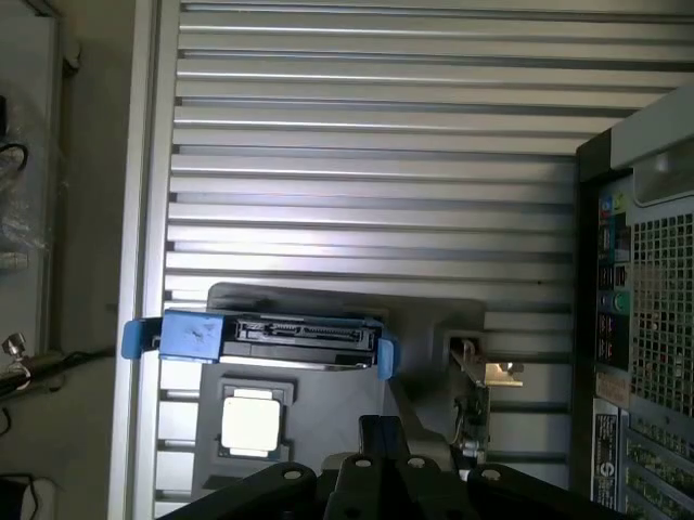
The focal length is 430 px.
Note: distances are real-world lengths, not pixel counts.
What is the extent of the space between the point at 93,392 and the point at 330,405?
1.109m

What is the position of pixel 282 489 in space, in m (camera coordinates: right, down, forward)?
(-0.014, 0.050, 0.094)

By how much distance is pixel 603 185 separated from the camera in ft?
1.036

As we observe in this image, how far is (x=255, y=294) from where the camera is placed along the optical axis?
342 mm

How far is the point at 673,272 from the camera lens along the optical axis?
9.68 inches

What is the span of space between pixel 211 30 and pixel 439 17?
0.625 ft

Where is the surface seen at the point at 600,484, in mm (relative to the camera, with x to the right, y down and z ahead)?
(189, 164, 314)

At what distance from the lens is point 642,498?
0.966 feet

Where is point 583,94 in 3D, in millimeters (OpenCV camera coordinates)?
(196, -140, 347)

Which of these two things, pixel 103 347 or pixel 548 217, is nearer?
pixel 548 217

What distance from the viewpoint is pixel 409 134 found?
13.72 inches

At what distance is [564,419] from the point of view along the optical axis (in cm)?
33.7

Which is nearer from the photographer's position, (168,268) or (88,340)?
(168,268)

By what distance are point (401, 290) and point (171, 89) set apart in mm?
253

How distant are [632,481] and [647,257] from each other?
167 millimetres

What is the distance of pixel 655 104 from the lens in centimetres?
24.5

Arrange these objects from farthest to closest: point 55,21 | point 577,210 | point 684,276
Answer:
point 55,21, point 577,210, point 684,276

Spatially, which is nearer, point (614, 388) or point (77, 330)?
point (614, 388)

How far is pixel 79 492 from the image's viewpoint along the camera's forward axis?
3.814 feet

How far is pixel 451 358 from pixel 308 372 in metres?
0.111

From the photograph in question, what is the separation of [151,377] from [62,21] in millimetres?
1283

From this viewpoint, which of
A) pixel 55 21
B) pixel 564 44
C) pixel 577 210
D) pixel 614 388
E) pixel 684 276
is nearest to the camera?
pixel 684 276

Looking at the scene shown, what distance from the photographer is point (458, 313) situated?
13.31 inches
